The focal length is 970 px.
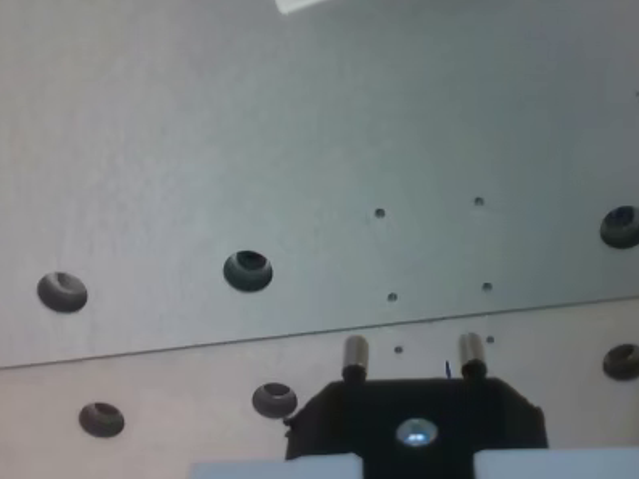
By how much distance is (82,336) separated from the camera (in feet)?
1.275

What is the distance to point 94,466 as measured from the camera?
0.420m

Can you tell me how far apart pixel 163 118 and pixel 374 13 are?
0.268ft

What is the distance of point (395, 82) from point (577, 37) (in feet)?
0.207

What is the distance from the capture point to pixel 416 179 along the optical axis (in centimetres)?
35.0

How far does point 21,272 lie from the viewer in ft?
1.233

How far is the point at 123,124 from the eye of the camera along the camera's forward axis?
13.61 inches

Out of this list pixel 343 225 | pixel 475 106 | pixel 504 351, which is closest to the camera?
pixel 475 106

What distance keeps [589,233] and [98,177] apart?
0.180m

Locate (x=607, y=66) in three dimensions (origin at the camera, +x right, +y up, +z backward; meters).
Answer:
(0.098, 0.059, -0.328)

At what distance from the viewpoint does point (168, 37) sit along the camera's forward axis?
1.084 feet

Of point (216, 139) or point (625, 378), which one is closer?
point (216, 139)

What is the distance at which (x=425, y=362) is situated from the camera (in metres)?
0.388

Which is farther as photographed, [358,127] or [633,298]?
[633,298]

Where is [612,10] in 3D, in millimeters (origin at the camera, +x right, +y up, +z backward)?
(97, 76, -319)

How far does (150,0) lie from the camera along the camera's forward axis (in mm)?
325

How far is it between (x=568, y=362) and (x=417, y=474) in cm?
29.1

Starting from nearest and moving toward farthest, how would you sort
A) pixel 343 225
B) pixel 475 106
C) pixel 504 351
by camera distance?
pixel 475 106 → pixel 343 225 → pixel 504 351

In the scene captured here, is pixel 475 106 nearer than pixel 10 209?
Yes

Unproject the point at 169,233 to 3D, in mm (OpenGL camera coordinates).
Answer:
(-55, 2, -365)

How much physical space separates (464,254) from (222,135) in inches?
3.91

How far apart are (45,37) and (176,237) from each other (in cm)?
8.3

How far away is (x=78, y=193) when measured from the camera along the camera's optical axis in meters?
0.359
